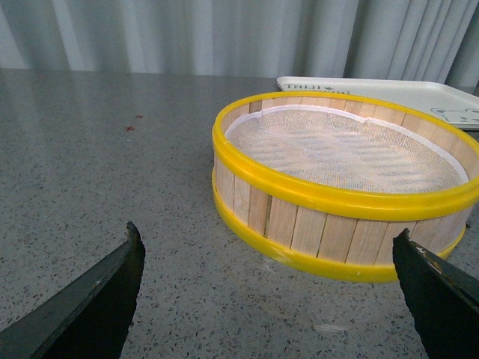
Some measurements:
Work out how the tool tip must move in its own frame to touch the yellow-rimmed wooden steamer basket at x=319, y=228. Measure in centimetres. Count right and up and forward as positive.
[+4.0, -4.5, +6.7]
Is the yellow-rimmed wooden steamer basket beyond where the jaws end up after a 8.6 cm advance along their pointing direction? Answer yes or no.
no
